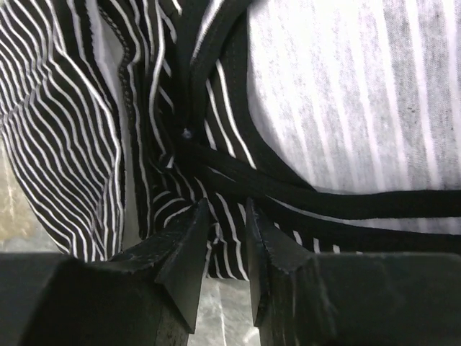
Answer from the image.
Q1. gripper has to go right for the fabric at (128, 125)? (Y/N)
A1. N

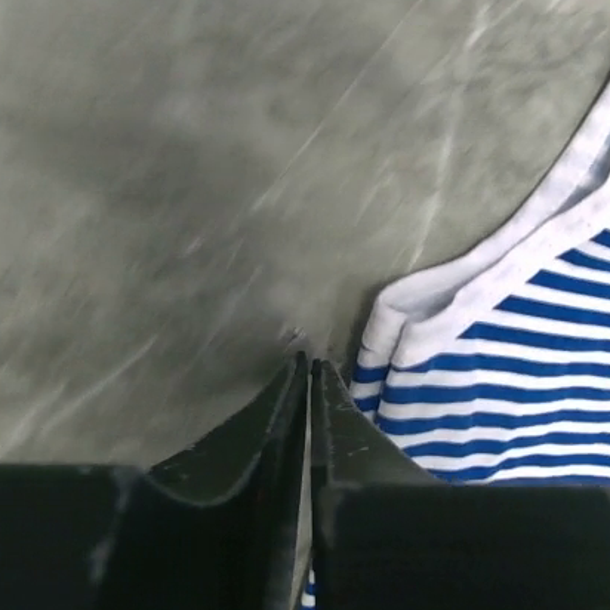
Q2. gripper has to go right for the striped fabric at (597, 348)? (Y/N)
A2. Y

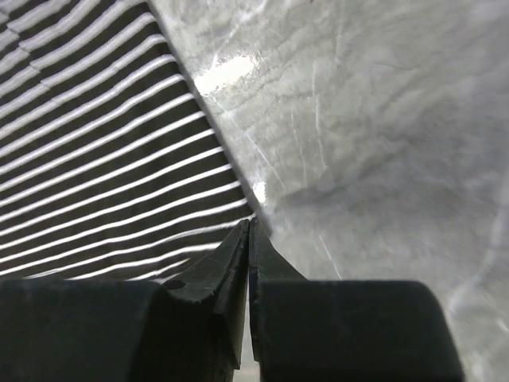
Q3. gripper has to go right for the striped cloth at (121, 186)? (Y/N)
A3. N

